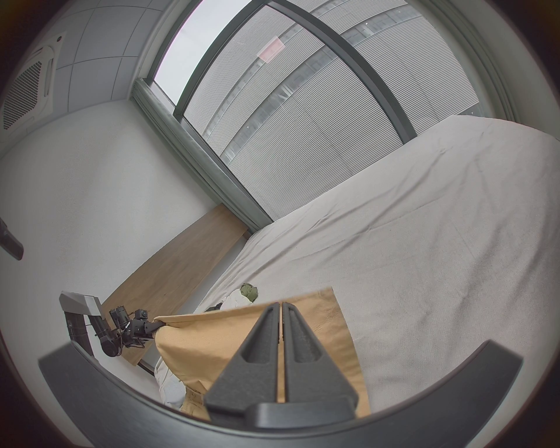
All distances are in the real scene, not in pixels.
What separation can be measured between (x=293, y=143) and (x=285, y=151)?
0.306ft

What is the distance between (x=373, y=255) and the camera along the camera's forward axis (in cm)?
33.8

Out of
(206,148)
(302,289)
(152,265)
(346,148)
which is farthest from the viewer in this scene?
(206,148)

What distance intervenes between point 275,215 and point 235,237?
448 mm

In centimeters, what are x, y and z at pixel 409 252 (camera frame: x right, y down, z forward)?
(28.3, 5.9, 26.3)

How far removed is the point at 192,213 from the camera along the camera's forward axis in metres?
1.304

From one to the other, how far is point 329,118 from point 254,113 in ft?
2.002

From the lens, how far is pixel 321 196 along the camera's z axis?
107.8 centimetres

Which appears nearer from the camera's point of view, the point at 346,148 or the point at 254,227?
the point at 346,148

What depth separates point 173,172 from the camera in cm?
130.6

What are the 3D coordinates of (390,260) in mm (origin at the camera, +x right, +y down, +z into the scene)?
(250, 79, 289)

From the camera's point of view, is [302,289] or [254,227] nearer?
[302,289]

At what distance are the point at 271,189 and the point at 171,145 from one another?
3.851 feet

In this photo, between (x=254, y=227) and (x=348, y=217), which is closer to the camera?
(x=348, y=217)

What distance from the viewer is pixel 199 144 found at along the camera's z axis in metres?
1.297

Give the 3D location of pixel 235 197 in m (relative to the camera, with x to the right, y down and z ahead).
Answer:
(-0.417, -0.259, 1.384)

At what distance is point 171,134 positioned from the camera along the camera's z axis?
118.1cm

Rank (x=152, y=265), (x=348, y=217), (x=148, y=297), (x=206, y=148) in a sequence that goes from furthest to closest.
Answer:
(x=206, y=148) > (x=152, y=265) > (x=148, y=297) > (x=348, y=217)

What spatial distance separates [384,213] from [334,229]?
0.654ft

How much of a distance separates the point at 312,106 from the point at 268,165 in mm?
609

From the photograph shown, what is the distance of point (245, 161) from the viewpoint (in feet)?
4.406

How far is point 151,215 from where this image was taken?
1012 millimetres

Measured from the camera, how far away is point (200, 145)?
1.306m
